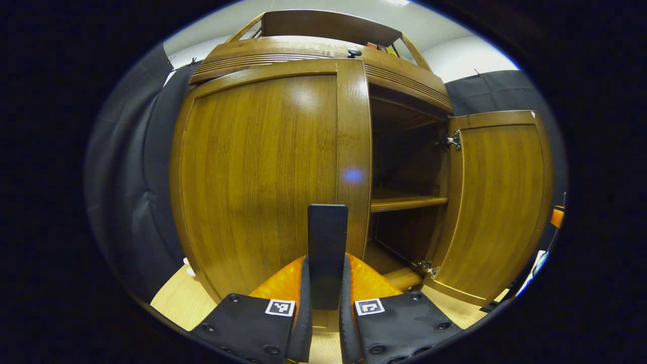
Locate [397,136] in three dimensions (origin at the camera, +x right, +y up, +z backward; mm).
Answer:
(259, 189, -496)

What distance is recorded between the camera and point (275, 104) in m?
0.148

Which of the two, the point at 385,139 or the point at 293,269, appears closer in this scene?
the point at 293,269

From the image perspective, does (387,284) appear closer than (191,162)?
Yes

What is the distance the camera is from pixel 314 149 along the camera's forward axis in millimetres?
156

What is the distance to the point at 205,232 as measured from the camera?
0.153 m

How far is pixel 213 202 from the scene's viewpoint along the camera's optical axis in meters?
0.152

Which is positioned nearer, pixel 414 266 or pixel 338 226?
pixel 338 226

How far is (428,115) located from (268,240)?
401mm

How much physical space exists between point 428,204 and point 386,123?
29.2cm

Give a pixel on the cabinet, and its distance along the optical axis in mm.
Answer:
(404, 151), 469 mm

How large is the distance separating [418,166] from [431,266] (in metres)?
0.331

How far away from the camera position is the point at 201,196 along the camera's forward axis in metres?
0.149

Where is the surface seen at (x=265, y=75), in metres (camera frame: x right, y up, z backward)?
(-0.067, 0.142, -0.138)

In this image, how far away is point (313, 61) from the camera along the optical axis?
13.9 cm

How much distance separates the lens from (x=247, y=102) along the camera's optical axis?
5.67 inches

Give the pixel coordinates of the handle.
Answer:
(327, 242)

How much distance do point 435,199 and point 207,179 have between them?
1.360ft

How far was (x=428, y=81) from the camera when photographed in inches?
9.86
